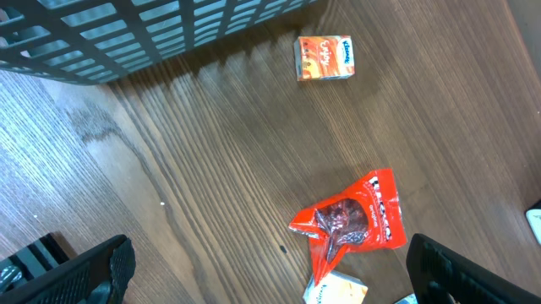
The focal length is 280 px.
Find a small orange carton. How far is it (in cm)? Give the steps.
Location: (324, 53)
Edges: (296, 58), (353, 56)
Apparent size = sqrt((353 - 296)**2 + (58 - 56)**2) = 57 px
Real size ~ 7.6 cm
Depth = focal length * real size / apparent size = 280 * 7.6 / 57 = 37.3 cm
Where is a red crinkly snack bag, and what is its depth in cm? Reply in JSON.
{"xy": [352, 223], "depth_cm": 34.3}
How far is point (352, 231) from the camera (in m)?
0.343
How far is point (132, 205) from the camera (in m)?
0.329
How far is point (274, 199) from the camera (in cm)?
36.6
